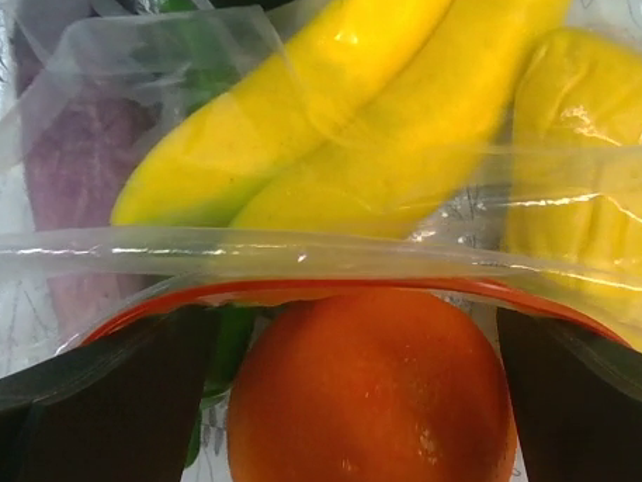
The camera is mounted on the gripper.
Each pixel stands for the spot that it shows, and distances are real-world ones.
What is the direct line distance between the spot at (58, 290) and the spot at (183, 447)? 10.5 cm
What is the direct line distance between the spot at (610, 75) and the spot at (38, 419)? 16.4 cm
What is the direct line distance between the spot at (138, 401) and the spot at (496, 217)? 11.2 cm
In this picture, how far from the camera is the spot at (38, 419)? 7.1 cm
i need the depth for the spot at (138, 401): 10.1 cm
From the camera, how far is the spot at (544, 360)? 10.9 cm
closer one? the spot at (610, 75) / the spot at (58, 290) The spot at (610, 75)
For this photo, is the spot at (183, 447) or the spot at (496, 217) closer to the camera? The spot at (183, 447)
